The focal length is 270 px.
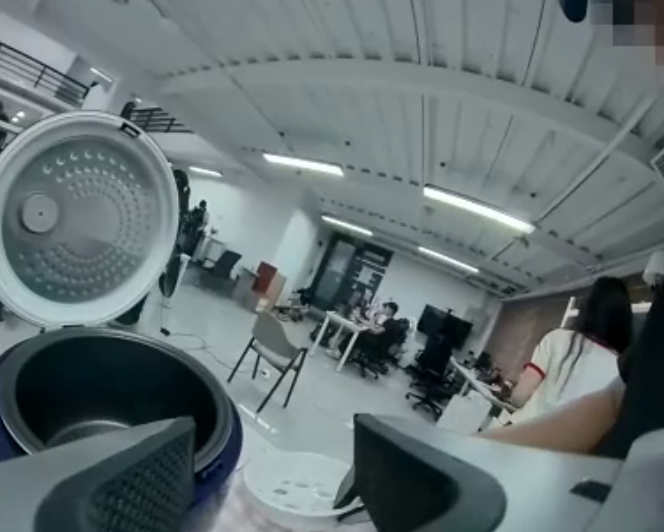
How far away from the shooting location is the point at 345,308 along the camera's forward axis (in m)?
4.424

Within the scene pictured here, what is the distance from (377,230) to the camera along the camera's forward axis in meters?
5.201

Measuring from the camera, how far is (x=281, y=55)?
211.4 cm

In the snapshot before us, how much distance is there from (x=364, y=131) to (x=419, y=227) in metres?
2.604

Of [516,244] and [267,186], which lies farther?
[267,186]

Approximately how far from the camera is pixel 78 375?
216mm

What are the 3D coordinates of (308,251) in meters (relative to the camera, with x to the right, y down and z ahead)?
(-0.442, -0.271, 5.070)

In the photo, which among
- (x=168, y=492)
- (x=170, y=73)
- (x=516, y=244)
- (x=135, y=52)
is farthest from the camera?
(x=516, y=244)

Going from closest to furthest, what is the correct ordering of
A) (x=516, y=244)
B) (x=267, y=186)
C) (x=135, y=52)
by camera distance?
1. (x=135, y=52)
2. (x=516, y=244)
3. (x=267, y=186)

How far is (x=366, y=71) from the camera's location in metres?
1.923

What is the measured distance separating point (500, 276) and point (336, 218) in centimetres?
332.2

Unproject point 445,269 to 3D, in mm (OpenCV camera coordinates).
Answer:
(2212, 50, 5216)

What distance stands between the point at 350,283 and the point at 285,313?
136.7cm

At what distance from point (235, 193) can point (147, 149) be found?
4.758m

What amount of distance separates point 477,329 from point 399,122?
4.220 m

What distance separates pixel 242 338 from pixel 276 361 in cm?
147.2

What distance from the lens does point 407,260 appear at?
17.163 feet

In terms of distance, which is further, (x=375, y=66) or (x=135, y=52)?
(x=135, y=52)

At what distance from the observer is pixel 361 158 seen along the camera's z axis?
11.976 feet

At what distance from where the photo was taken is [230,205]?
4630 millimetres

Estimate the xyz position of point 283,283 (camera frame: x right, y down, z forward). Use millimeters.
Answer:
(-883, 323, 4855)

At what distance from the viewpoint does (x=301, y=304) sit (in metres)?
4.962

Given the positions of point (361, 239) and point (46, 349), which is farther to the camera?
point (361, 239)
